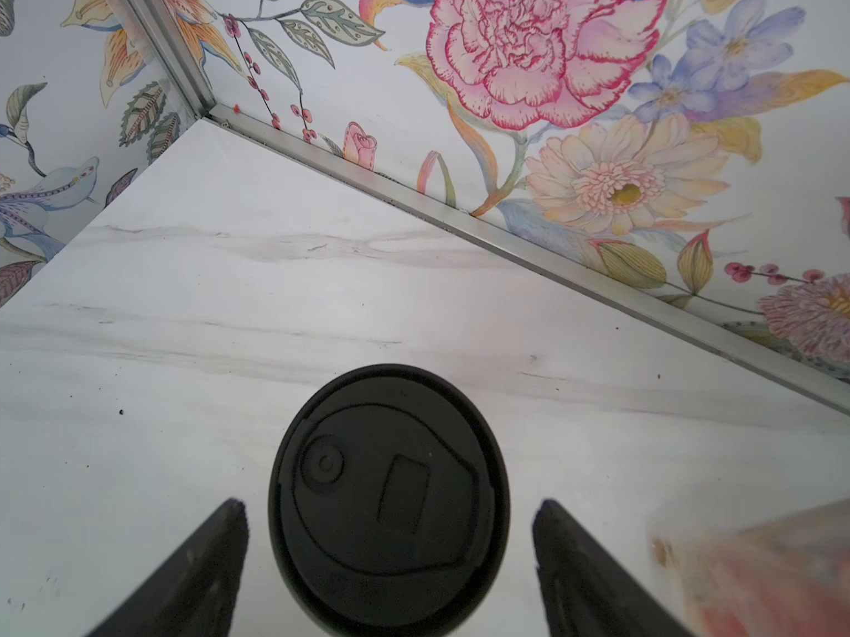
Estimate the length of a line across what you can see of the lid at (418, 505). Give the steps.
True span ≈ 8.2 cm
Edge pixels: (269, 505), (508, 505)
Apparent span = 508 - 269 = 239 px
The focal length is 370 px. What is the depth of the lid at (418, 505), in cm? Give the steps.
Distance from the camera = focal length · true span / apparent span = 370 · 8.2 / 239 = 12.7 cm
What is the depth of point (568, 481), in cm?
28.1
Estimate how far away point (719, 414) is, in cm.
29.0
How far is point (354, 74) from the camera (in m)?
0.37
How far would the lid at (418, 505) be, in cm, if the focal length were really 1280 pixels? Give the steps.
Distance from the camera = focal length · true span / apparent span = 1280 · 8.2 / 239 = 43.9 cm
